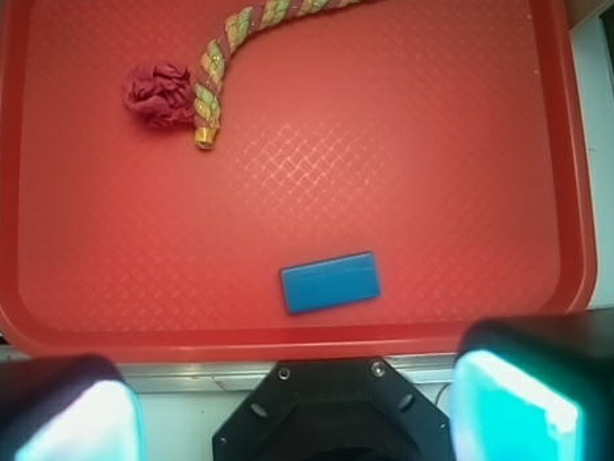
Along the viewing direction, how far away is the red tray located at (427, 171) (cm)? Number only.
30.0
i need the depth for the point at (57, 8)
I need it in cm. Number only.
29.8
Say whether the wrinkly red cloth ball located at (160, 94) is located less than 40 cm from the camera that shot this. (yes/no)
Yes
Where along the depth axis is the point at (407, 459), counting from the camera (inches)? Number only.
8.1
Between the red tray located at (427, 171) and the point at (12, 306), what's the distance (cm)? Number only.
29.2
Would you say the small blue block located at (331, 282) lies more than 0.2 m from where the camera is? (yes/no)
Yes
